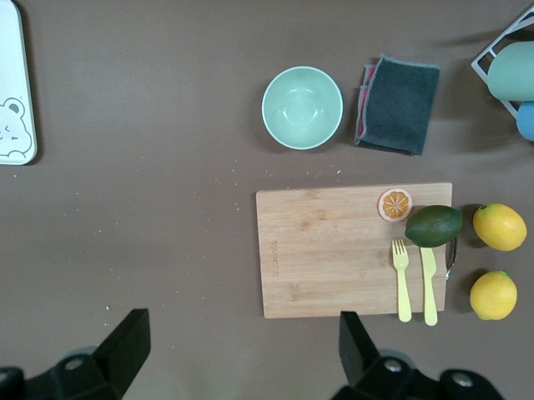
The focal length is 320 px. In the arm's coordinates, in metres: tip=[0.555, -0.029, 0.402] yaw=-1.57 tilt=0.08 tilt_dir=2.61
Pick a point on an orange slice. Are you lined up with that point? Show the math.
Orange slice: at (395, 203)
Where the gripper would land: (269, 194)
Gap right in the image ≈ 0.212 m
Gap up in the image ≈ -0.016 m
Image right, in the arm's axes = (cos(yaw), sin(yaw)) = (cos(-1.57), sin(-1.57)) = (0.001, -1.000)
Image up, in the arm's axes = (-sin(yaw), cos(yaw)) = (1.000, 0.001)
Move = gap right × image right + gap up × image up = 0.212 × (0.001, -1.000) + (-0.016) × (1.000, 0.001) = (-0.016, -0.212) m
New position = tip + move = (0.555, -0.029) + (-0.016, -0.212) = (0.539, -0.241) m
Distance to move = √((-0.016)² + (-0.212)²) = 0.213 m
Lined up (within 0.02 m)? 0.213 ≥ 0.02, so no
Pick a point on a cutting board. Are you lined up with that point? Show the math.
Cutting board: at (325, 237)
Where the gripper would land: (269, 194)
Gap right in the image ≈ 0.097 m
Gap up in the image ≈ -0.076 m
Image right, in the arm's axes = (cos(yaw), sin(yaw)) = (cos(-1.57), sin(-1.57)) = (0.001, -1.000)
Image up, in the arm's axes = (-sin(yaw), cos(yaw)) = (1.000, 0.001)
Move = gap right × image right + gap up × image up = 0.097 × (0.001, -1.000) + (-0.076) × (1.000, 0.001) = (-0.076, -0.097) m
New position = tip + move = (0.555, -0.029) + (-0.076, -0.097) = (0.479, -0.126) m
Distance to move = √((-0.076)² + (-0.097)²) = 0.123 m
Lined up (within 0.02 m)? 0.123 ≥ 0.02, so no
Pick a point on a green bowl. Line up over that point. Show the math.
Green bowl: at (303, 102)
Where the gripper would land: (269, 194)
Gap right in the image ≈ 0.057 m
Gap up in the image ≈ 0.150 m
Image right, in the arm's axes = (cos(yaw), sin(yaw)) = (cos(-1.57), sin(-1.57)) = (0.001, -1.000)
Image up, in the arm's axes = (-sin(yaw), cos(yaw)) = (1.000, 0.001)
Move = gap right × image right + gap up × image up = 0.057 × (0.001, -1.000) + 0.150 × (1.000, 0.001) = (0.150, -0.057) m
New position = tip + move = (0.555, -0.029) + (0.150, -0.057) = (0.705, -0.086) m
Distance to move = √(0.150² + (-0.057)²) = 0.160 m
Lined up before moving (within 0.02 m)? 0.160 ≥ 0.02, so no
